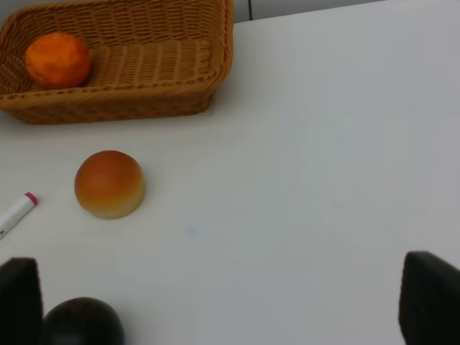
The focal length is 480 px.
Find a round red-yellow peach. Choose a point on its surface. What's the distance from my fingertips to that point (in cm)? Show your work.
Where the fingertips would meet: pixel (223, 280), depth: about 12.0 cm
Round red-yellow peach: pixel (109, 184), depth: about 43.6 cm
Forward = object depth - fingertip depth = 43.6 - 12.0 = 31.6 cm
Right of the fingertips: about -9.2 cm
Down from the fingertips: about -0.6 cm
Total distance = sqrt(forward^2 + right^2 + down^2) = sqrt(31.6^2 + (-9.2)^2 + (-0.6)^2) = 32.9 cm
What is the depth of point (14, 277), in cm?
10.5
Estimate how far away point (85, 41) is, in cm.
65.0
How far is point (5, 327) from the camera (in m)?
0.10
